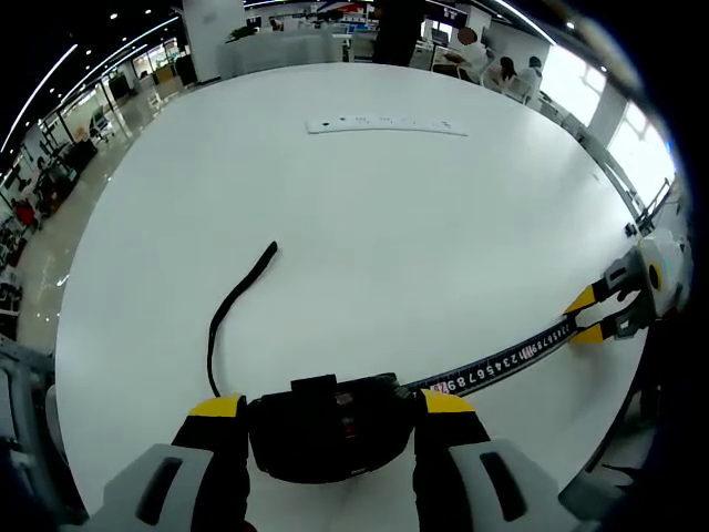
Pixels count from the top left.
[request] what depth is point (x=270, y=320) at
(Unit: inches)
[reply] 7
[request] What is the distance between the camera and point (x=386, y=269)? (Unit: inches)
[reply] 8
[request] In this image, which is closer: point (x=531, y=245) or point (x=298, y=147)?
[reply] point (x=531, y=245)
